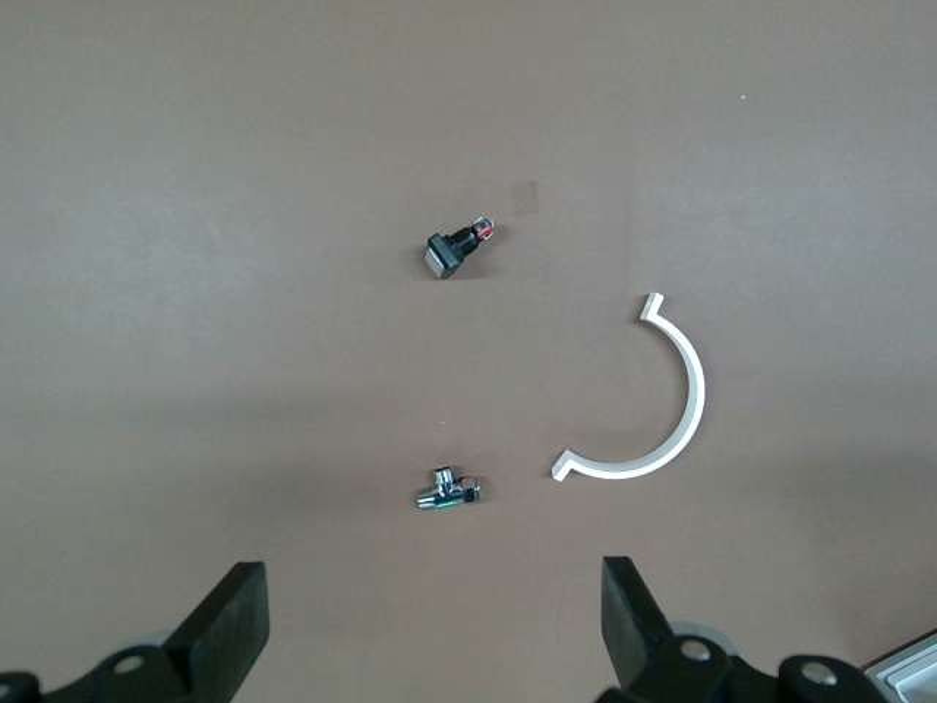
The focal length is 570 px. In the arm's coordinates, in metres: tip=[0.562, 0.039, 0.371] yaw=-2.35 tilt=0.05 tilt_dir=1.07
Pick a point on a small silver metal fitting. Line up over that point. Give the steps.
Small silver metal fitting: pixel (447, 491)
Where the gripper would land: (482, 382)
Error right in the image: about -0.035 m
Error up in the image: about -0.102 m
Image right, in the arm's axes = (cos(yaw), sin(yaw)) = (cos(-2.35), sin(-2.35)) = (-0.703, -0.711)
Image up, in the arm's axes = (-sin(yaw), cos(yaw)) = (0.711, -0.703)
Move = error right * image right + error up * image up = -0.035 * (-0.703, -0.711) + (-0.102) * (0.711, -0.703) = (-0.048, 0.097) m
Goal = tip + move = (0.562, 0.039) + (-0.048, 0.097) = (0.514, 0.136) m
Distance to move = sqrt((-0.048)^2 + 0.097^2) = 0.108 m
Already lined up (within 0.02 m)? 0.108 >= 0.02, so no
